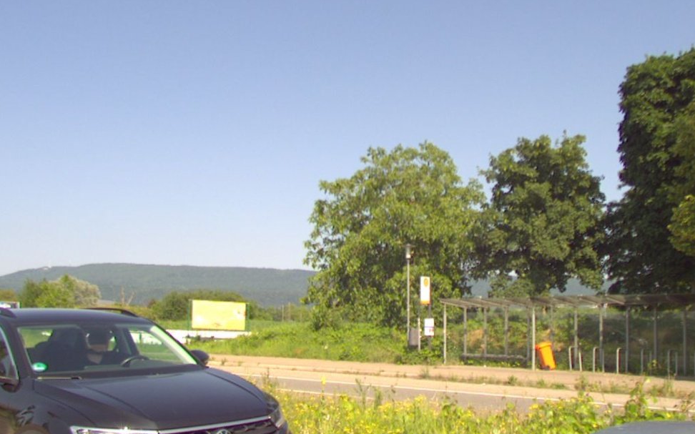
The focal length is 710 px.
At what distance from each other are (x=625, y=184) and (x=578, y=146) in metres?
5.09

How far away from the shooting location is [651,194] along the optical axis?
96.4ft

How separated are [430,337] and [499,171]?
10.0 metres

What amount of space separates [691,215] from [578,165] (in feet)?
37.7

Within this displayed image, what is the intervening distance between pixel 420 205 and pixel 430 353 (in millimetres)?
9441

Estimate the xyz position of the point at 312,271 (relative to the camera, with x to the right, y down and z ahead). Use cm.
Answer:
(-184, 285, 3821)

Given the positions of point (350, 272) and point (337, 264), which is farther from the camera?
point (337, 264)

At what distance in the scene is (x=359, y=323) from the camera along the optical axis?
112ft

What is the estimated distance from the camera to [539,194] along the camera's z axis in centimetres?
3109

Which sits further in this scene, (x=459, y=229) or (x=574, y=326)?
(x=459, y=229)

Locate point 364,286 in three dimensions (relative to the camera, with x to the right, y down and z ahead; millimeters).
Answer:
(871, 3319, 35014)

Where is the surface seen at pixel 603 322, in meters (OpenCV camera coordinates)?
(10.87, 4.32, 29.85)

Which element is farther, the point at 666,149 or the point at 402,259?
the point at 402,259

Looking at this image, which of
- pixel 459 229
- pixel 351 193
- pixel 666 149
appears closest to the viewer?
pixel 666 149

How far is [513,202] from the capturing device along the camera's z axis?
3275 cm

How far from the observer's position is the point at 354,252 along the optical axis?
1356 inches

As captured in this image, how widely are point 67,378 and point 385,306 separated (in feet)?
96.7

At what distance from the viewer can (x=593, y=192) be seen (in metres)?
32.7

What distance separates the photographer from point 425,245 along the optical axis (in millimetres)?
36076

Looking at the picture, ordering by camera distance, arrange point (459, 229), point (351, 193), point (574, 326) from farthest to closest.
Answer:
point (351, 193) → point (459, 229) → point (574, 326)

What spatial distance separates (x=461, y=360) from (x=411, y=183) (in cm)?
1127

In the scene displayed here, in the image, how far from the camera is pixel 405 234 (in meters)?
32.8

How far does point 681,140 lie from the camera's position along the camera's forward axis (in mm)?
28043
